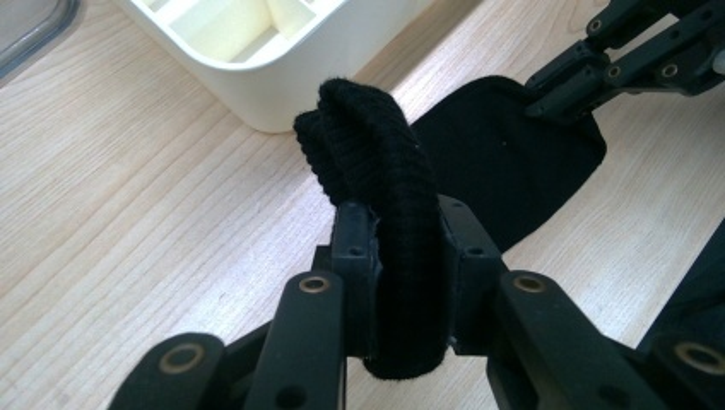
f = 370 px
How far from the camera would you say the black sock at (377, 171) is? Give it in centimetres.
Approximately 9.2 centimetres
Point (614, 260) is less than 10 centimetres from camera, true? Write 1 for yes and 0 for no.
0
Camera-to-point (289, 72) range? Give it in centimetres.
Approximately 15.1 centimetres
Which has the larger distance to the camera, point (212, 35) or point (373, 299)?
Point (212, 35)
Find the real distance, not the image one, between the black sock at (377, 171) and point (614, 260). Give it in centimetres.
Approximately 17.5 centimetres
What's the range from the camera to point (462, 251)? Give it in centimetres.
Approximately 7.4 centimetres
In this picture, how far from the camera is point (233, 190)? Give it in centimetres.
Approximately 20.2 centimetres
